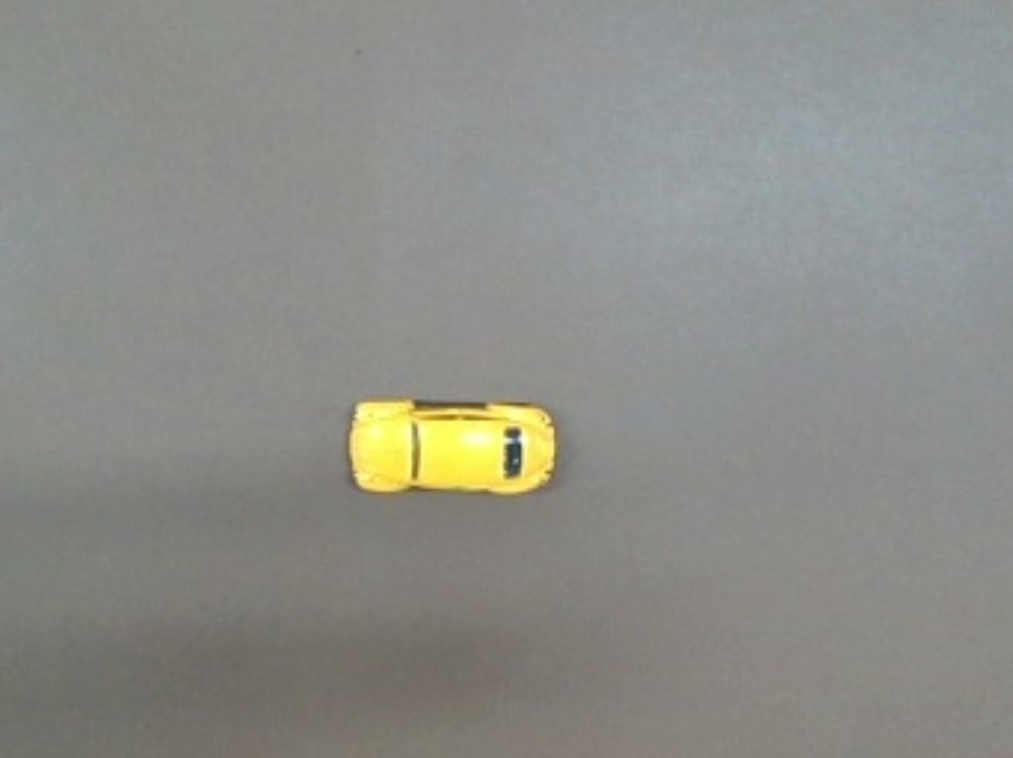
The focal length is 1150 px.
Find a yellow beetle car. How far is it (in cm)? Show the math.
Position in the image: (454, 445)
Endpoints: (347, 446), (558, 450)
Span in the image = √((558 − 347)² + (450 − 446)²) = 211 px
Physical span ≈ 10.5 cm
Distance from the camera = focal length × physical span ÷ span in the image = 1150 × 10.5 ÷ 211 = 57.2 cm
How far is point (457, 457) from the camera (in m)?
0.569
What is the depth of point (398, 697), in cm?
62.9
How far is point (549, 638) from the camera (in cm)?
62.3
